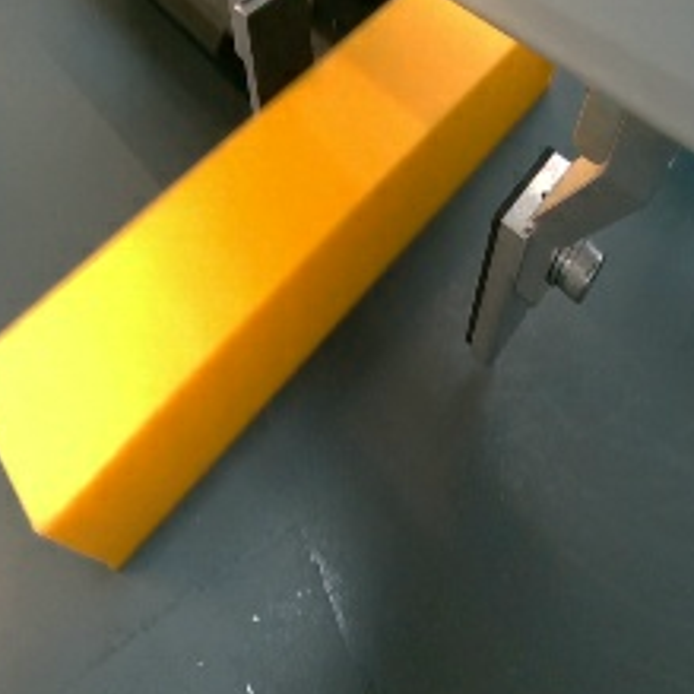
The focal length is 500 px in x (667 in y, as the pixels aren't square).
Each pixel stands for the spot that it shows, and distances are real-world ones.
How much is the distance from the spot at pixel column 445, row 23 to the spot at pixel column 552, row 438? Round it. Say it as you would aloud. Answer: ten centimetres
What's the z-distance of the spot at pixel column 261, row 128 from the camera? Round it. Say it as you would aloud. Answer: fourteen centimetres
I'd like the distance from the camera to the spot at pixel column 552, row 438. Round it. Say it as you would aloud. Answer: fourteen centimetres
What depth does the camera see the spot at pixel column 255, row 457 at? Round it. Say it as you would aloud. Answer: fourteen centimetres
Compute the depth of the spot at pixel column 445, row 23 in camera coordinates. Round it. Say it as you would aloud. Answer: fifteen centimetres
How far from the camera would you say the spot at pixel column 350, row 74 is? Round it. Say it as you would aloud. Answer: fourteen centimetres
